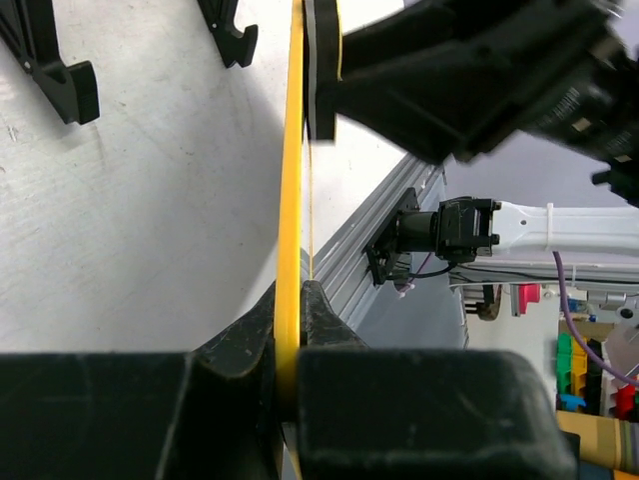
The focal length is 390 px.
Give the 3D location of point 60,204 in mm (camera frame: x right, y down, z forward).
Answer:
(-141, -22, 218)

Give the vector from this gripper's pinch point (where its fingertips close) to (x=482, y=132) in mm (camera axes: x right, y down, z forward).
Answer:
(98, -77, 63)

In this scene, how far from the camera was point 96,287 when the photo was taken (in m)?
0.235

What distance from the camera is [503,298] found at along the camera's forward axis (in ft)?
6.025

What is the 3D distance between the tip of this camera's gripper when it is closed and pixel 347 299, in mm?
360

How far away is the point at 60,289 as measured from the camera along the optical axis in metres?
0.218

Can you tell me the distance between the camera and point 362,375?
0.033 meters

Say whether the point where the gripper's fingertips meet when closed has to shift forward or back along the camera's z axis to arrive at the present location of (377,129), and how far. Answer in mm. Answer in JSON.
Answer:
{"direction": "forward", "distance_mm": 72}

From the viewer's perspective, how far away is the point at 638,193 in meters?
0.263

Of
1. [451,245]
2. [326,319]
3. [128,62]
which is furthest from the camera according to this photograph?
[451,245]

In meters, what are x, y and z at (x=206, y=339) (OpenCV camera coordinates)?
(-0.083, 0.075, 0.307)

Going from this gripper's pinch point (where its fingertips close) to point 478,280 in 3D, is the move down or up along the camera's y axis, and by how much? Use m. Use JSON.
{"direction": "down", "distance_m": 0.066}

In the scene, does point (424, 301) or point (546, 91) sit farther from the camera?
point (424, 301)

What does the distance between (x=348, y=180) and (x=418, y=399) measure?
47.9cm

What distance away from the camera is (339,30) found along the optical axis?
18.8cm

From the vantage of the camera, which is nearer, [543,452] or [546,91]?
[543,452]

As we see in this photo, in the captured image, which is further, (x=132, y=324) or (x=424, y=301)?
(x=424, y=301)

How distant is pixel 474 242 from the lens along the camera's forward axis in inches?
20.19

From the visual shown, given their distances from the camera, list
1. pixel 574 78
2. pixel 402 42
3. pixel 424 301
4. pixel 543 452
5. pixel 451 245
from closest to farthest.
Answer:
1. pixel 543 452
2. pixel 574 78
3. pixel 402 42
4. pixel 451 245
5. pixel 424 301

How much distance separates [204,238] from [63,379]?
279 mm

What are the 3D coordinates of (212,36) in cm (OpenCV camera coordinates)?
(-7.9, -16.4, 30.8)

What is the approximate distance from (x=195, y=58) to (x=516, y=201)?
722 mm

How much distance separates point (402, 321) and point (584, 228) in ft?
0.998

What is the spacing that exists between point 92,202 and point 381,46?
19.3 centimetres

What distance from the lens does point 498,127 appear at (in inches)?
8.16

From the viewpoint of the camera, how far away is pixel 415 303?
0.721 m

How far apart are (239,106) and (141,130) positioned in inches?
3.98
